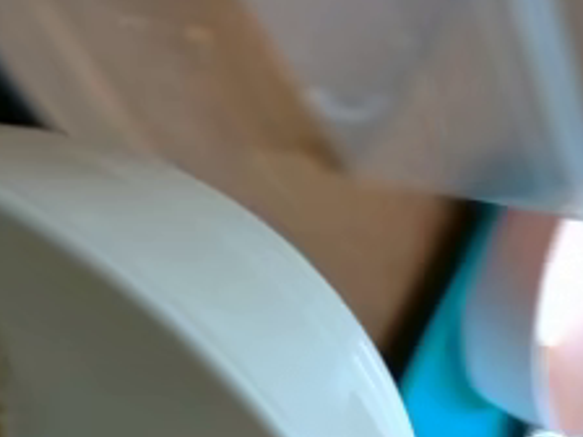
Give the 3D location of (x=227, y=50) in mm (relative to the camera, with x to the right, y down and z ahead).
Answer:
(-17, -46, 251)

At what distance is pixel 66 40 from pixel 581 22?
0.600 ft

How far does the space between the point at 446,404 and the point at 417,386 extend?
0.029m

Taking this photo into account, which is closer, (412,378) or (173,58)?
(173,58)

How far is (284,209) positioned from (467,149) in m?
0.063

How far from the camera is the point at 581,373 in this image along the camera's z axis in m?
0.399

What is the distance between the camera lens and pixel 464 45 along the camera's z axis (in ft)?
0.679

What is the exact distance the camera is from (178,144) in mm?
239

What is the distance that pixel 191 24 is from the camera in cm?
23.9

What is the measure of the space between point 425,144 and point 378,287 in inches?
3.08

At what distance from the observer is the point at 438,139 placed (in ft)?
0.814

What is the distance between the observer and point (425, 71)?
227mm

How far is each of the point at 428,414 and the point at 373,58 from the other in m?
0.169

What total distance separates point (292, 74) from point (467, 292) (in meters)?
0.128

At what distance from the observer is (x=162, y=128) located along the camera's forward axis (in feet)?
0.771

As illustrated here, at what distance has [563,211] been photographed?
23.3cm

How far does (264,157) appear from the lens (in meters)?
0.265

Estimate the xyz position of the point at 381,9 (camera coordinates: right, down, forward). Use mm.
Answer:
(23, -52, 219)

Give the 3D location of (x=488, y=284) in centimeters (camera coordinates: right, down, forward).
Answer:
(8.0, 2.7, 33.9)
